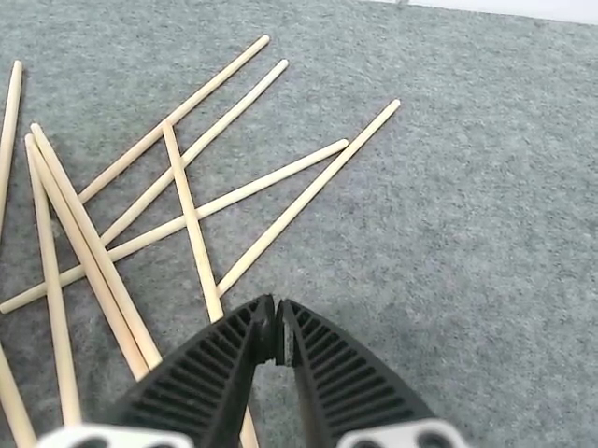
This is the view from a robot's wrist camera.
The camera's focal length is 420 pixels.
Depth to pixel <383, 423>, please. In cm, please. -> 8.1 cm
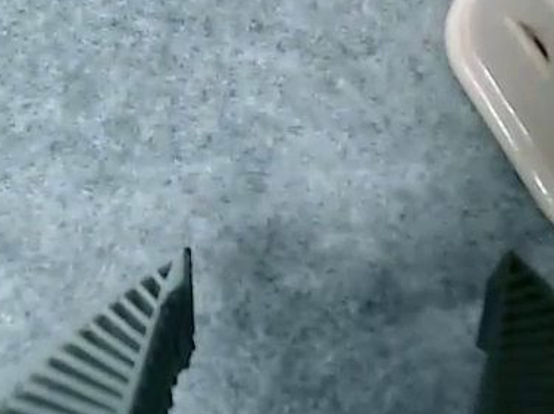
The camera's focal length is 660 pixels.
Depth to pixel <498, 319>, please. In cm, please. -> 10.4 cm
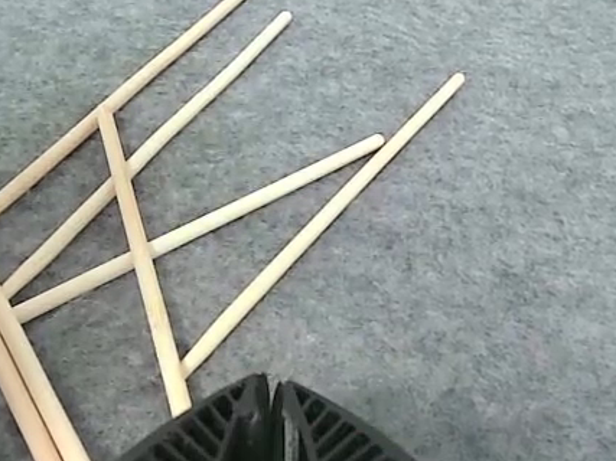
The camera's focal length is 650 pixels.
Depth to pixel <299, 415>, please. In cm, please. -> 11.9 cm
